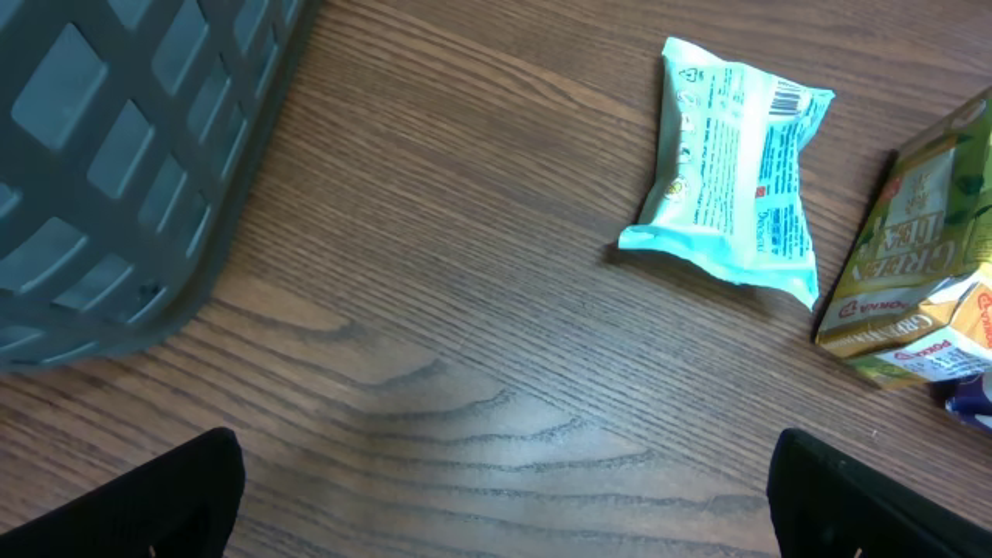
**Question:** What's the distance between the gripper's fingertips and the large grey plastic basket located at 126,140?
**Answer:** The gap from the gripper tips to the large grey plastic basket is around 11.5 cm.

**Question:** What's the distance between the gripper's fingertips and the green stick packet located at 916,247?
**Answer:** The gap from the gripper tips to the green stick packet located at 916,247 is around 21.2 cm.

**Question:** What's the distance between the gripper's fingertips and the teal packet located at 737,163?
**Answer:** The gap from the gripper tips to the teal packet located at 737,163 is around 18.8 cm.

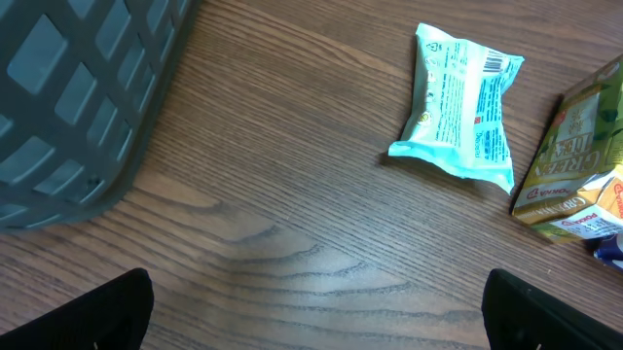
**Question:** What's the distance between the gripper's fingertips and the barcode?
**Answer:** The gap from the gripper tips to the barcode is around 23.6 cm.

